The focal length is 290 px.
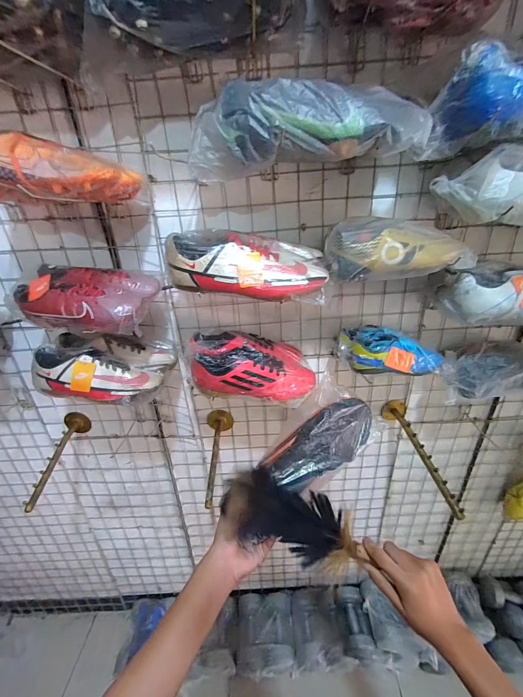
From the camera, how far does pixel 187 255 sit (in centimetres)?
48.2

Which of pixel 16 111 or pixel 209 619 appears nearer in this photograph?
pixel 209 619

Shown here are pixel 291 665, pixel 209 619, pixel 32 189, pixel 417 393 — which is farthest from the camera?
pixel 291 665

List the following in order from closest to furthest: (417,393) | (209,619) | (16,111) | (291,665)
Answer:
(209,619) < (16,111) < (417,393) < (291,665)

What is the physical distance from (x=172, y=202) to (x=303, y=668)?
1.526m

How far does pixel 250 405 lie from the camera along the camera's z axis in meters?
0.827

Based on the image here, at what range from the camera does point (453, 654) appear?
340 millimetres

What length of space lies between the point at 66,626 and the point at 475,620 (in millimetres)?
1634

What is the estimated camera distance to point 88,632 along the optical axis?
4.048 feet

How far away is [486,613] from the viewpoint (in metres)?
1.076

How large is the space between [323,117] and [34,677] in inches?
80.37

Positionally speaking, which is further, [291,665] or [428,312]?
[291,665]

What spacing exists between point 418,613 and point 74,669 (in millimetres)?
1572

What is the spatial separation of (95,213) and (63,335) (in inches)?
10.88

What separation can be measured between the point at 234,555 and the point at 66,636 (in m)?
1.460

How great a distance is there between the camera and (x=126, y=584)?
1204 millimetres

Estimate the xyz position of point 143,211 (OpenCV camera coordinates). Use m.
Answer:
(-0.242, -0.281, 0.597)

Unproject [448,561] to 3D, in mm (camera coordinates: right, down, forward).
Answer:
(744, 850, 1157)

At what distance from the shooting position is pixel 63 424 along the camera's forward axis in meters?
0.838

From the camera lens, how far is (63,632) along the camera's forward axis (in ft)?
4.012

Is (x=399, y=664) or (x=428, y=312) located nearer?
(x=428, y=312)

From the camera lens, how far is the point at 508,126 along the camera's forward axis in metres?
0.406

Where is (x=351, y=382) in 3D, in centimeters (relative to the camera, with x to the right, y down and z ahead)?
(24.6, 9.3, 79.1)
